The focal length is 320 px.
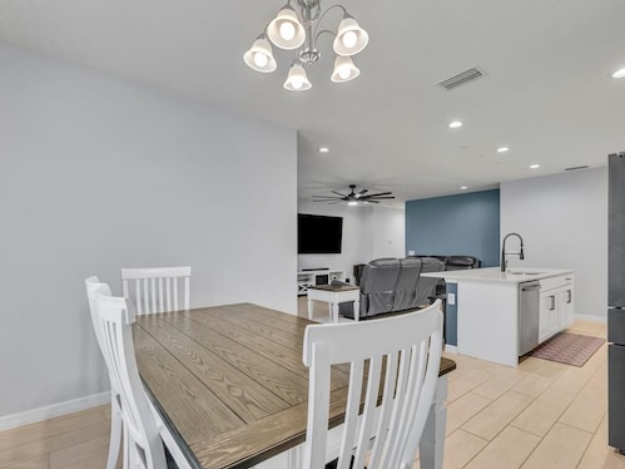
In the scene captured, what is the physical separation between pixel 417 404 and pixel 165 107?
9.37 feet

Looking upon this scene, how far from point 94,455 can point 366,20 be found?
9.40ft

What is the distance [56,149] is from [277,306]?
2.18 m

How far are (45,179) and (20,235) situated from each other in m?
0.39

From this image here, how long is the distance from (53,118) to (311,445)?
2.73 m

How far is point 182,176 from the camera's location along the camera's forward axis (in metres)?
2.79

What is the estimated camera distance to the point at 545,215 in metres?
5.62

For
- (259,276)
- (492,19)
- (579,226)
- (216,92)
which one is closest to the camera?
(492,19)

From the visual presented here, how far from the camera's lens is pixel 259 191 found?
326 centimetres

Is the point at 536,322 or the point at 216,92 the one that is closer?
the point at 216,92

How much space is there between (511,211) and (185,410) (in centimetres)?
672

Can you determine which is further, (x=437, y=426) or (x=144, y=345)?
(x=144, y=345)

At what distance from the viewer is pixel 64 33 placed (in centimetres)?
203

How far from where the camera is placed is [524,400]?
233 cm

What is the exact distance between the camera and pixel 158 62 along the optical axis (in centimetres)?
231

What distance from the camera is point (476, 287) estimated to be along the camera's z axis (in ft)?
10.7

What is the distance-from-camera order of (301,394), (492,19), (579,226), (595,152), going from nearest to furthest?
(301,394) → (492,19) → (595,152) → (579,226)

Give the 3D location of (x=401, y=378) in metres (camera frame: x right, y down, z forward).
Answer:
(0.20, 0.33, 0.71)

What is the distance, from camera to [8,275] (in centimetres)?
209

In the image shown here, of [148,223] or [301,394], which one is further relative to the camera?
[148,223]

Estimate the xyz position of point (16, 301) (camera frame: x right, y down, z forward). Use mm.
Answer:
(-1897, 437, 2107)

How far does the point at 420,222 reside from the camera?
27.2 ft

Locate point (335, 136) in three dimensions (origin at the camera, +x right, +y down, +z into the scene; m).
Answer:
(0.27, -1.14, 3.77)
